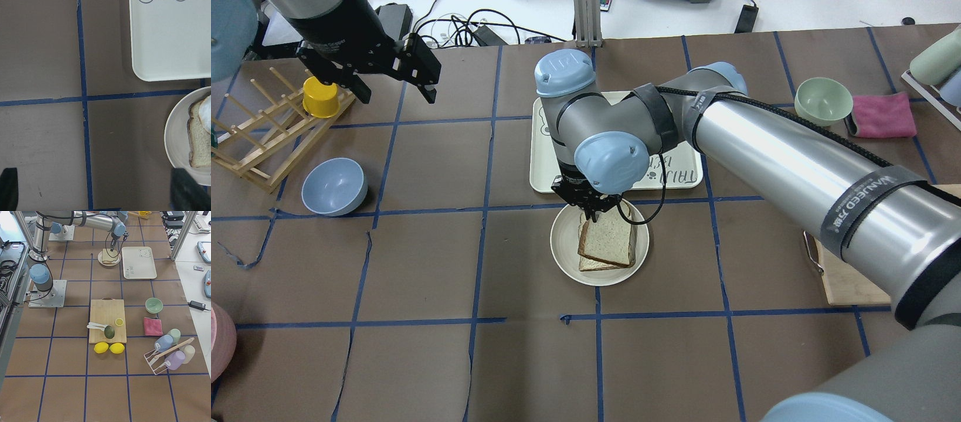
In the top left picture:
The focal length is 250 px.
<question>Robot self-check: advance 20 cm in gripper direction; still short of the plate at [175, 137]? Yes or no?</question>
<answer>yes</answer>
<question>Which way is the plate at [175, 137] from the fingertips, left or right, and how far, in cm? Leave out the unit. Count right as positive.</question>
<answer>+19.1</answer>
